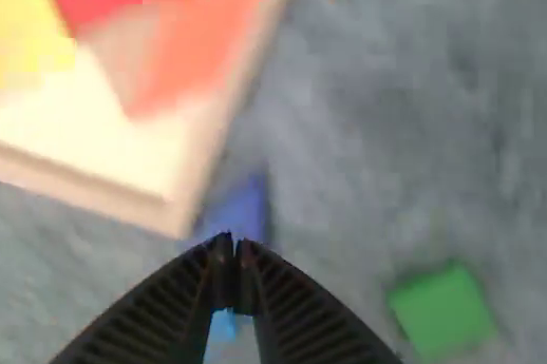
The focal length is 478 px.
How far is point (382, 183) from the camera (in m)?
0.195
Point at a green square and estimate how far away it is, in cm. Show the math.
Pixel: (442, 308)
Edges: (402, 329), (483, 295)
Span in pixels = √((483 − 402)² + (329 − 295)²) = 88 px
Real span ≈ 3.7 cm
Depth = focal length × real span ÷ span in pixels = 478 × 3.7 ÷ 88 = 20.1 cm
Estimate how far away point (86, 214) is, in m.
0.196
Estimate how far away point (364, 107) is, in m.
0.187
